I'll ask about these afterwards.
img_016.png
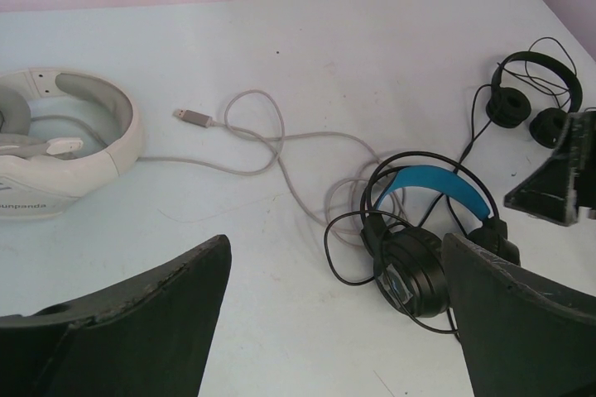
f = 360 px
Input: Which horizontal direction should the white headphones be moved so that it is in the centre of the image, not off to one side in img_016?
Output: Right.
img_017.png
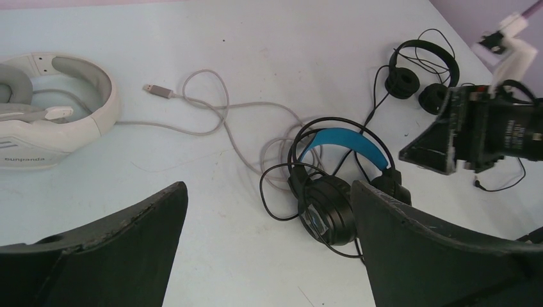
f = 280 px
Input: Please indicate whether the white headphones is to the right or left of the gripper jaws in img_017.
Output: Left.
